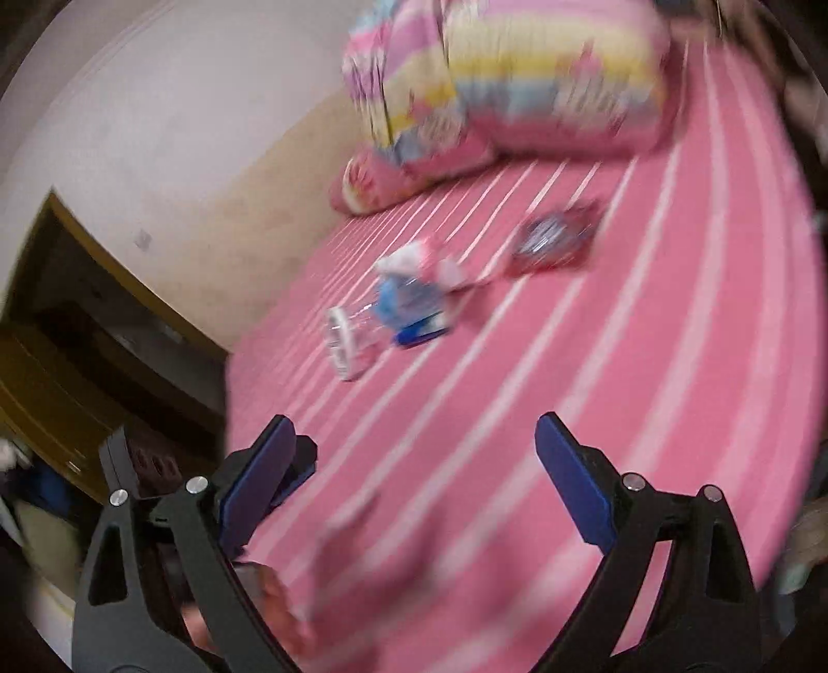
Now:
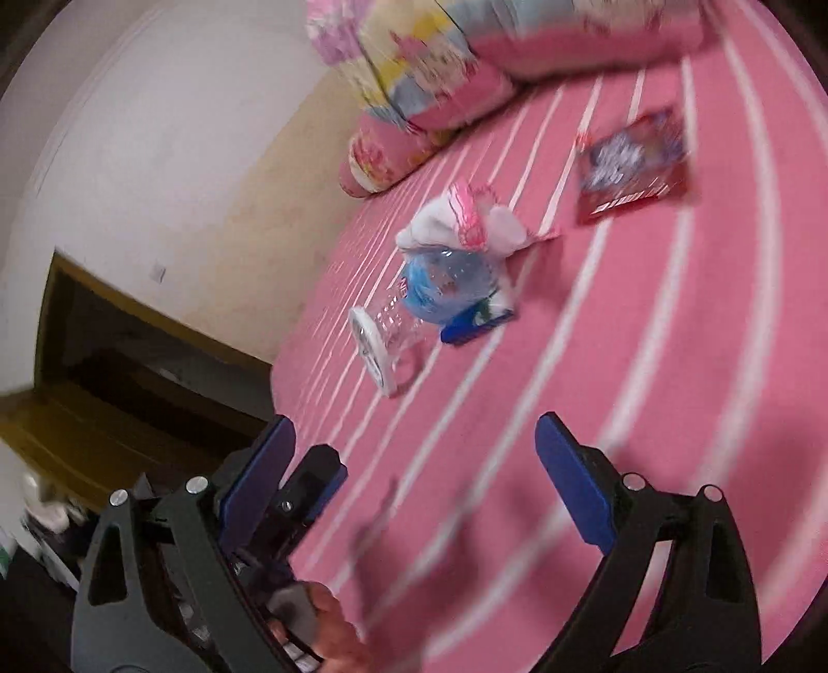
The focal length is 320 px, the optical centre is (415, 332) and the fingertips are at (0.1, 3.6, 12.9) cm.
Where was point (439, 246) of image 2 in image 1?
[405, 276]
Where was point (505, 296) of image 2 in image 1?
[444, 317]
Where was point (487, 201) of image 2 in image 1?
[444, 252]
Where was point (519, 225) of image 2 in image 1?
[459, 273]
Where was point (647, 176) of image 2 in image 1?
[562, 249]
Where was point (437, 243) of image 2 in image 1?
[404, 273]
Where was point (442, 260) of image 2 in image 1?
[405, 285]
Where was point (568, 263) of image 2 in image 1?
[492, 301]
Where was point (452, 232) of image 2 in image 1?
[415, 268]
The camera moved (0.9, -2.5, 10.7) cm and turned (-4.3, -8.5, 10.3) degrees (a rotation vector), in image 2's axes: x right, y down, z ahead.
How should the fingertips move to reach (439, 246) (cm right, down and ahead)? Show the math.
In image 1: (405, 276)
Lens distortion: small
Without the rotation = (405, 276) rotated by (4.3, 8.5, -10.3) degrees = (440, 249)
Shift in y = 249 - 246 = 3 px, too small to triangulate
Estimated depth ≈ 22.2 cm
Right of the camera = (x - centre x) · depth / focal length = (439 - 415) · 22.2 / 320 = 1.7 cm
Down from the camera = (y - centre y) · depth / focal length = (246 - 332) · 22.2 / 320 = -6.0 cm
From the fingertips = (right, down, depth) - fingertips = (1.7, -6.0, 22.2) - (0.1, 3.6, 12.9) = (1.6, -9.6, 9.3) cm
Would closing now pinch that exact spot? no
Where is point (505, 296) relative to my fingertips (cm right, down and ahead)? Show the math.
In image 1: (444, 317)
Lens distortion: too large to triangulate
Estimated depth ≈ 24.5 cm
Right of the camera ≈ 7.2 cm
Down from the camera ≈ -2.8 cm
From the fingertips = (right, down, depth) - fingertips = (7.2, -2.8, 24.5) - (0.1, 3.6, 12.9) = (7.1, -6.4, 11.6) cm
Would closing now pinch that exact spot? no
